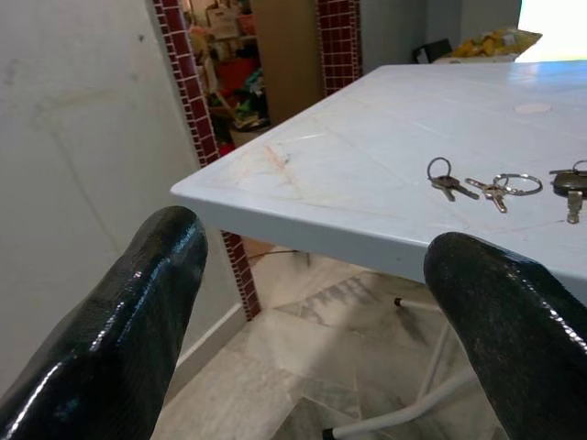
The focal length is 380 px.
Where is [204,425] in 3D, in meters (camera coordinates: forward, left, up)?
(0.984, 0.242, -0.565)

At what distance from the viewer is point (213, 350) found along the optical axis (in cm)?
116.2

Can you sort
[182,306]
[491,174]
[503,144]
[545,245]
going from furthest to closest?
[503,144], [491,174], [545,245], [182,306]

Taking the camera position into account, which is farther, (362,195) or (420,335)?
(420,335)

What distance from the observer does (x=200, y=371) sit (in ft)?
3.720

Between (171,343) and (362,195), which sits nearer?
(171,343)

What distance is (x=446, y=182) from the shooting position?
40.3 centimetres

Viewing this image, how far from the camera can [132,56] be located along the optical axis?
858 mm

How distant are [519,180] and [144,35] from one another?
2.786ft

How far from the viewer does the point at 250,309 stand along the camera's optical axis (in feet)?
4.189

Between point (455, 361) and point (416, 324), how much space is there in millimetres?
168

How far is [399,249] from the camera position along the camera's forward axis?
335 mm

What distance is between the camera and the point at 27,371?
0.181ft

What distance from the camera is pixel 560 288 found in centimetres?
6.8

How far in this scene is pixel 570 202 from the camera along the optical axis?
13.21 inches

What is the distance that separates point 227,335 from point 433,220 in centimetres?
100.1

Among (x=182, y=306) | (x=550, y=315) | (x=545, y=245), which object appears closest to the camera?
(x=550, y=315)

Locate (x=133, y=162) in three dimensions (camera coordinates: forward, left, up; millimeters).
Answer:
(892, 386, 122)

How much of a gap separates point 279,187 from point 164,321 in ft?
1.298

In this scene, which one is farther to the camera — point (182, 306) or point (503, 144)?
point (503, 144)

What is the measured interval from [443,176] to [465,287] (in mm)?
357

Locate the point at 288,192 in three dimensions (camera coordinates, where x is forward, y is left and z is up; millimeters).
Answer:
(446, 8, 25)

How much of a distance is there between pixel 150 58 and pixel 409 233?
809 mm
